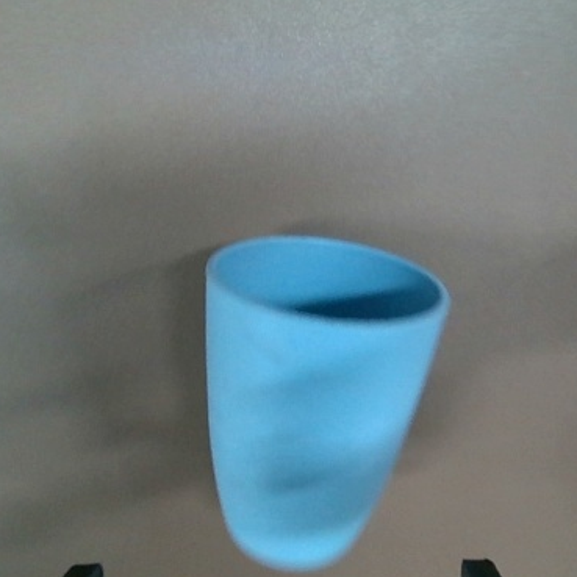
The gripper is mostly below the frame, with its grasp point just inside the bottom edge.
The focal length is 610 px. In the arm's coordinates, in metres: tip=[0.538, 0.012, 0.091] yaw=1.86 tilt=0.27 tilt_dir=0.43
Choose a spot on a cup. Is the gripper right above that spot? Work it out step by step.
Cup: pixel (322, 326)
Where the gripper would land: (285, 498)
Offset right in the picture ≈ 0.012 m
Offset up in the picture ≈ 0.061 m
Picture right, in the arm's axes = (cos(yaw), sin(yaw)) = (cos(1.86), sin(1.86)) = (-0.285, 0.958)
Picture up, in the arm's axes = (-sin(yaw), cos(yaw)) = (-0.958, -0.285)
Move = offset right × picture right + offset up × picture up = 0.012 × (-0.285, 0.958) + 0.061 × (-0.958, -0.285) = (-0.062, -0.006) m
Goal = tip + move = (0.538, 0.012) + (-0.062, -0.006) = (0.476, 0.006) m
Distance to move = √((-0.062)² + (-0.006)²) = 0.062 m
Lined up (within 0.02 m)? 0.062 ≥ 0.02, so no
